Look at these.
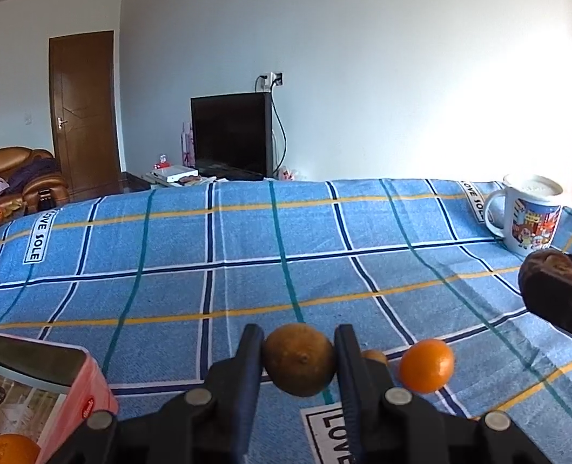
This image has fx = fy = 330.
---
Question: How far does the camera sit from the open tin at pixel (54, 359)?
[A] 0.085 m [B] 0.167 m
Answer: [B] 0.167 m

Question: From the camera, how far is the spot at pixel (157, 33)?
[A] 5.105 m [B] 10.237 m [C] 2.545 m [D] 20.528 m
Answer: [C] 2.545 m

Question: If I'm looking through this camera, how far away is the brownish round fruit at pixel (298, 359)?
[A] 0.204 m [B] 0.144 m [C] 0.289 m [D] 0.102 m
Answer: [D] 0.102 m

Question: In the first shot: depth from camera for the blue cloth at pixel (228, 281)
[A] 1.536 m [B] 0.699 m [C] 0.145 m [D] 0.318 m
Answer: [D] 0.318 m

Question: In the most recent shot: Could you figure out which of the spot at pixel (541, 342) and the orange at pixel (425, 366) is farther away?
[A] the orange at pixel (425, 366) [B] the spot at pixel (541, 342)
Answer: [B] the spot at pixel (541, 342)

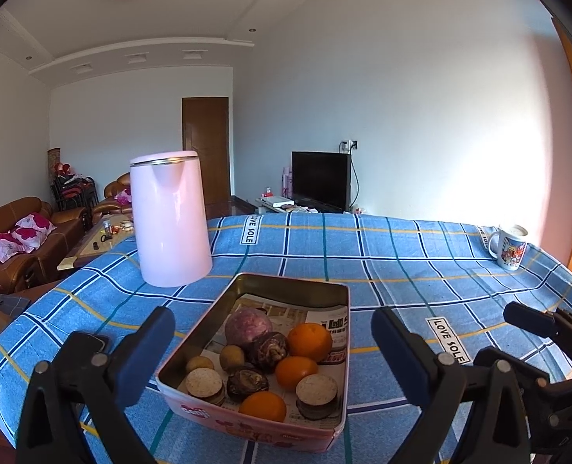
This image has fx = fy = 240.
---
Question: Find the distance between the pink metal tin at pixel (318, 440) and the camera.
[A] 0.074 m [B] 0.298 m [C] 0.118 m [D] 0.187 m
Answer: [C] 0.118 m

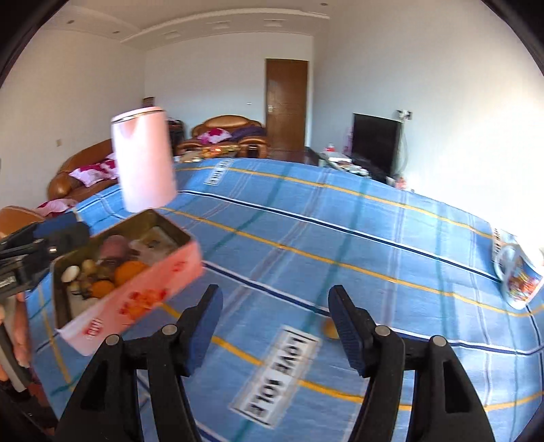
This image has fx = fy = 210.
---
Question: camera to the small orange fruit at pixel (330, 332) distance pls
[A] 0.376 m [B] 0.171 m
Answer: [B] 0.171 m

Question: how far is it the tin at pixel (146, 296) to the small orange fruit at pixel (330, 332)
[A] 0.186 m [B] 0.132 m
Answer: [A] 0.186 m

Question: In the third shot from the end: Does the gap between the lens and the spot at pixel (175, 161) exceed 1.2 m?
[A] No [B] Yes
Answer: [B] Yes

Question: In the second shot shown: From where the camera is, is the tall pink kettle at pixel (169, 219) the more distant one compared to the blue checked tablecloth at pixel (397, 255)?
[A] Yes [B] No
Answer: [B] No

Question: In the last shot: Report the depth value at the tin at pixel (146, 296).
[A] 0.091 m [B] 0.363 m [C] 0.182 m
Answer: [C] 0.182 m

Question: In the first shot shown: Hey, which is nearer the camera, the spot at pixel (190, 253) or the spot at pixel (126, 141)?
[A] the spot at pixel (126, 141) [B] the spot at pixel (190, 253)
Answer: [B] the spot at pixel (190, 253)

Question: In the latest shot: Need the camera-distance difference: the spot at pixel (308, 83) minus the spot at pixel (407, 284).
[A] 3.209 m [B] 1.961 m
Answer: [A] 3.209 m

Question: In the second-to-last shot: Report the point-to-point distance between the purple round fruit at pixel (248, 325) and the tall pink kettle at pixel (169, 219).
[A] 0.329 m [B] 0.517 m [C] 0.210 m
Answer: [C] 0.210 m

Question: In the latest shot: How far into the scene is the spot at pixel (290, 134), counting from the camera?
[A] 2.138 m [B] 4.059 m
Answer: [B] 4.059 m

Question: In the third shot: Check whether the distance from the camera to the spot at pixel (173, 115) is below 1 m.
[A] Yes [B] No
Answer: [B] No

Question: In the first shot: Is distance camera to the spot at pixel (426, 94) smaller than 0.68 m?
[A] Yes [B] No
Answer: [B] No

